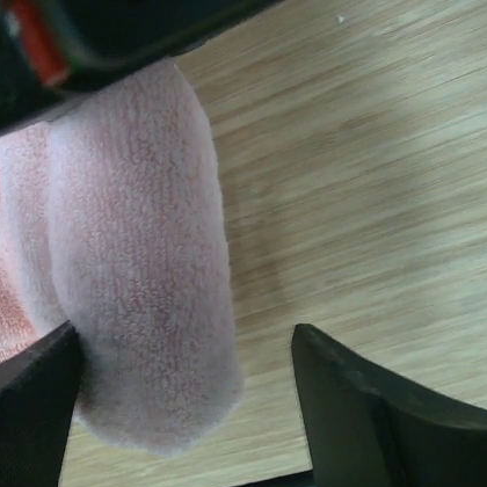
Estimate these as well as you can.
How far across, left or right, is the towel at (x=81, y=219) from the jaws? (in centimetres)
Roughly 2.8 cm to the left for the towel at (x=81, y=219).

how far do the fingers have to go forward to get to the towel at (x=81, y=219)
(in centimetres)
Around 0.7 cm forward.

